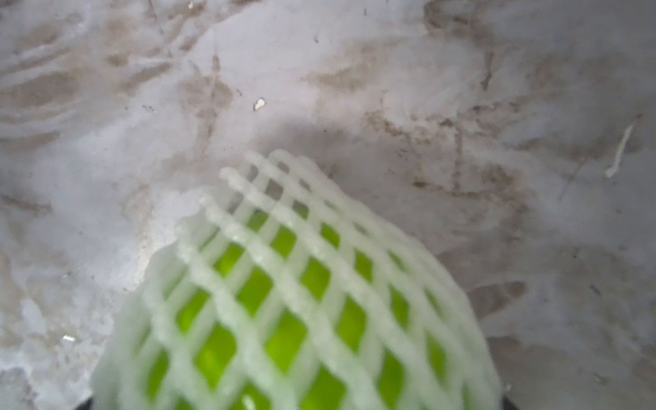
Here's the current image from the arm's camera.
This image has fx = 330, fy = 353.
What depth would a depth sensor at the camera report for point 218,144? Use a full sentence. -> The estimated depth of point 218,144 from the camera is 10.1 centimetres.
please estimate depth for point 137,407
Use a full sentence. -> The distance from the camera to point 137,407 is 4.9 centimetres.
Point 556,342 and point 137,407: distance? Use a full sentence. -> As the crow flies, point 556,342 to point 137,407 is 11.9 centimetres.
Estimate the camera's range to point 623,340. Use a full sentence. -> The distance between the lens and point 623,340 is 11.4 centimetres.
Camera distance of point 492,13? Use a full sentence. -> Measured from the camera, point 492,13 is 9.8 centimetres away.
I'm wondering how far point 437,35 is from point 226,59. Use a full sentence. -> distance from point 226,59 to point 437,35 is roughly 6.6 centimetres
